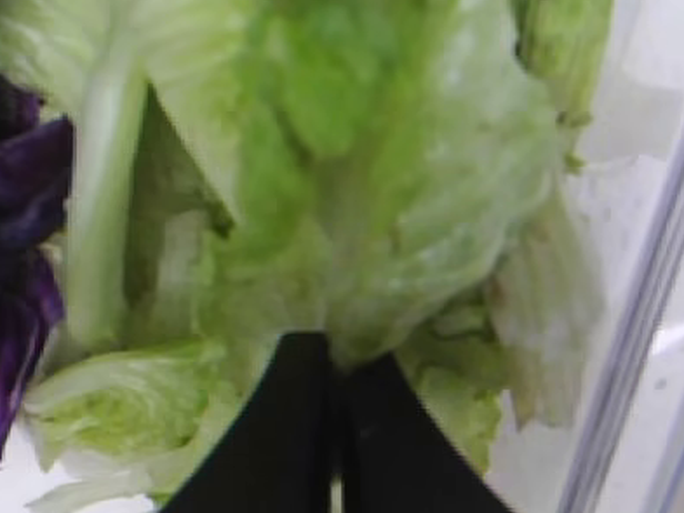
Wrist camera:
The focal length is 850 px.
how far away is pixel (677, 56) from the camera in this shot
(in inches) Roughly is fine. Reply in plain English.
5 inches.
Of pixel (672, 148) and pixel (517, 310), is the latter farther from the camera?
No
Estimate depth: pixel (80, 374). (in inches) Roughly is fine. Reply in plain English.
6 inches from the camera.
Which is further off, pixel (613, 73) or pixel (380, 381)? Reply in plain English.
My answer is pixel (613, 73).
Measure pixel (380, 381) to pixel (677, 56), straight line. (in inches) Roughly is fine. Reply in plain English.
My estimate is 3 inches.
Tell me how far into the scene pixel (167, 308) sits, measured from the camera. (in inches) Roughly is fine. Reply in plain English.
Its depth is about 6 inches.
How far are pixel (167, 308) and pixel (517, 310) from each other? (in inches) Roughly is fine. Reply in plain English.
Close to 2 inches.
